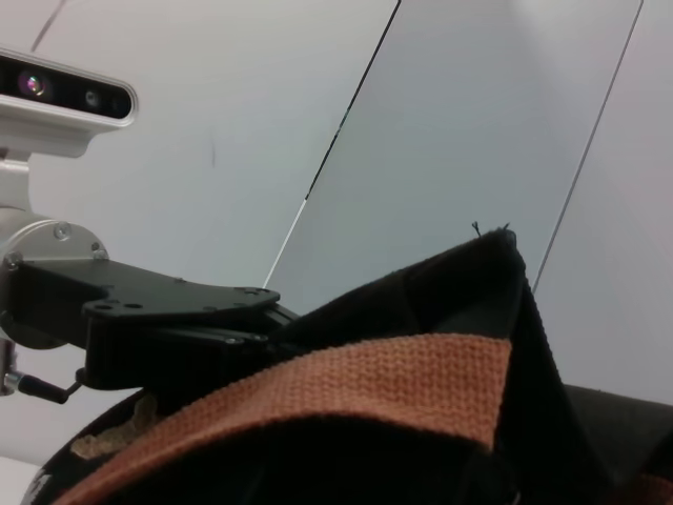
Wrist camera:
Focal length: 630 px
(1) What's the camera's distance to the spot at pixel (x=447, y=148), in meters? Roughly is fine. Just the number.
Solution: 0.79
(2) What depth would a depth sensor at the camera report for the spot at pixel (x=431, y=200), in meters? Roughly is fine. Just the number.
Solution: 0.77
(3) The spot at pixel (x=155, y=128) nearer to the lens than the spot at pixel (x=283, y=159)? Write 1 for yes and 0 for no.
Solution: 1
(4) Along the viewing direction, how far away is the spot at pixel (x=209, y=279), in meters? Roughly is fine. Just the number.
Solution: 0.84
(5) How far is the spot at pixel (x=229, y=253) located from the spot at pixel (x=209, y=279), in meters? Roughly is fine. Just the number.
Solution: 0.04
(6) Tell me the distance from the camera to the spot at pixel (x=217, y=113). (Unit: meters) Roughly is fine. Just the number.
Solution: 0.81
